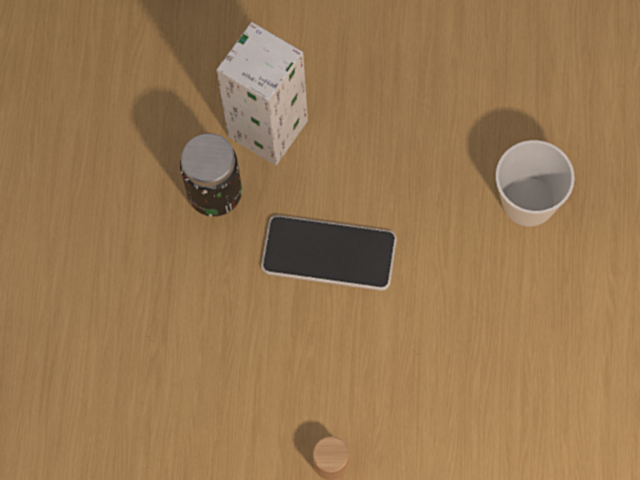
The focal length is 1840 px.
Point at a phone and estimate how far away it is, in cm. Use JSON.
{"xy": [329, 252], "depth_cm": 215.5}
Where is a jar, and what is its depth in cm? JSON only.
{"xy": [211, 174], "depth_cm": 207.7}
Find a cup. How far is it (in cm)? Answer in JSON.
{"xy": [533, 181], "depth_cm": 218.3}
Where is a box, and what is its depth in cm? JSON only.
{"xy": [263, 93], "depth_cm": 201.6}
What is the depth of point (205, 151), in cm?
208.6
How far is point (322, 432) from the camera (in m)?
2.093
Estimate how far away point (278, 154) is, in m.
2.180
